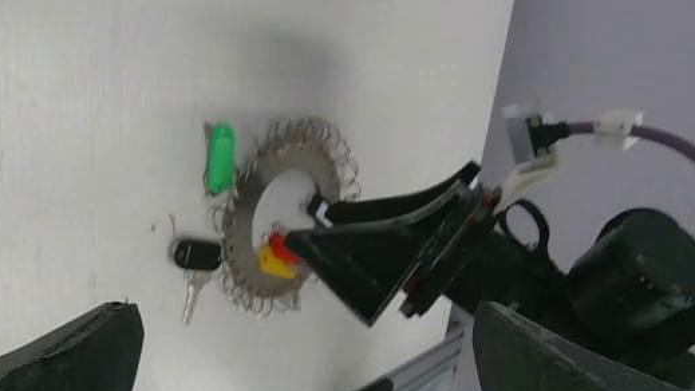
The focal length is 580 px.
If the screen darkens row by row starting at the top, which of the black key at (196, 255) or the green key at (220, 141) goes dark first?
the green key
Would an arrow drawn from the gripper pointing away from the black key at (196, 255) aim to the left or right?
right
Suppose the green key at (220, 141) gets flicked horizontally so it crosses the whole picture before leaving. Does it go left or right?
right
